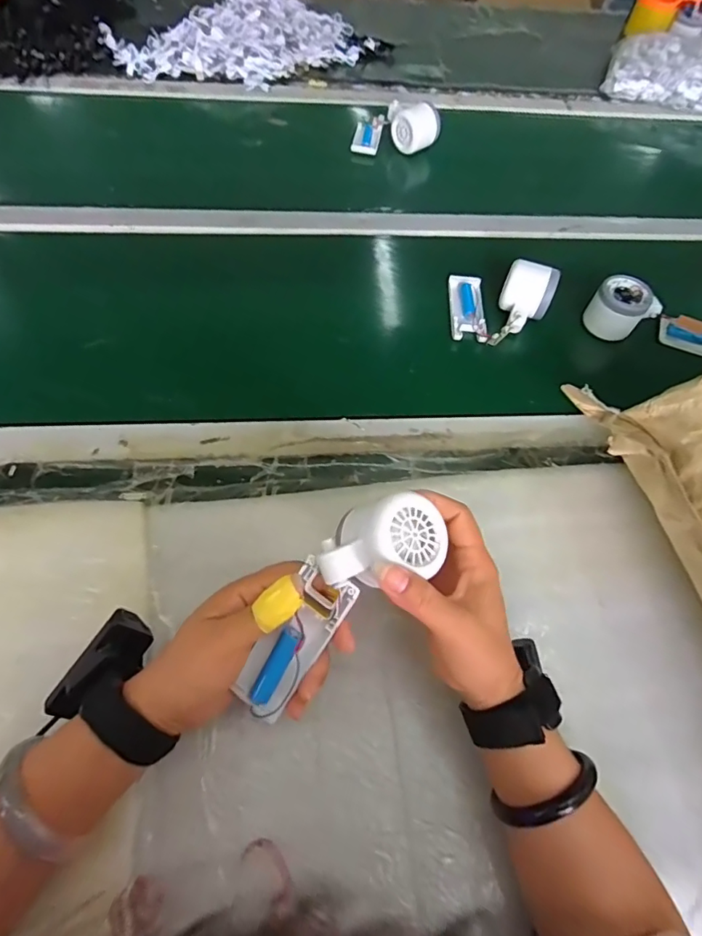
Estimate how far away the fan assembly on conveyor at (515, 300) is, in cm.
56.5
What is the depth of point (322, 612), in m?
0.288
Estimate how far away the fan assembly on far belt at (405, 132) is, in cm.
75.4
